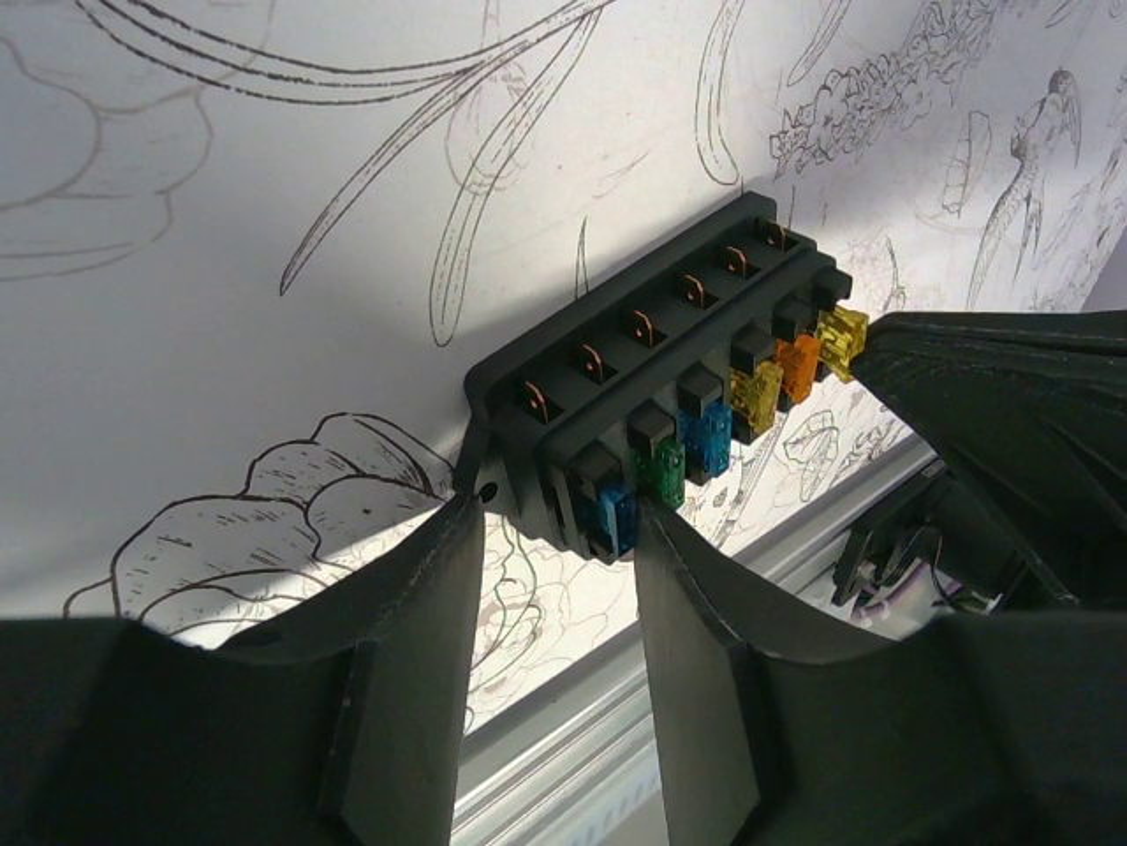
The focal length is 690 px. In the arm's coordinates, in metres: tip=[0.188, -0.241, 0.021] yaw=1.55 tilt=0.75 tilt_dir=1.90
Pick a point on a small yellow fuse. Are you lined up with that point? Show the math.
Small yellow fuse: at (842, 326)
Spot straight below the gripper: (535, 508)
Error right in the image ≈ 0.082 m
Error up in the image ≈ 0.024 m
Image right, in the arm's axes = (cos(yaw), sin(yaw)) = (cos(1.55), sin(1.55)) = (0.021, 1.000)
Image up, in the arm's axes = (-sin(yaw), cos(yaw)) = (-1.000, 0.021)
Move = error right × image right + error up × image up = 0.082 × (0.021, 1.000) + 0.024 × (-1.000, 0.021) = (-0.022, 0.083) m
New position = tip + move = (0.188, -0.241) + (-0.022, 0.083) = (0.166, -0.158) m
Length of the move = √((-0.022)² + 0.083²) = 0.086 m
Lined up (within 0.02 m)? 0.086 ≥ 0.02, so no
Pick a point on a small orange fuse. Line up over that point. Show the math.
Small orange fuse: at (796, 356)
Spot straight below the gripper: (535, 508)
Error right in the image ≈ 0.069 m
Error up in the image ≈ 0.018 m
Image right, in the arm's axes = (cos(yaw), sin(yaw)) = (cos(1.55), sin(1.55)) = (0.021, 1.000)
Image up, in the arm's axes = (-sin(yaw), cos(yaw)) = (-1.000, 0.021)
Move = error right × image right + error up × image up = 0.069 × (0.021, 1.000) + 0.018 × (-1.000, 0.021) = (-0.017, 0.069) m
New position = tip + move = (0.188, -0.241) + (-0.017, 0.069) = (0.171, -0.172) m
Length of the move = √((-0.017)² + 0.069²) = 0.071 m
Lined up before the move (within 0.02 m)? 0.071 ≥ 0.02, so no
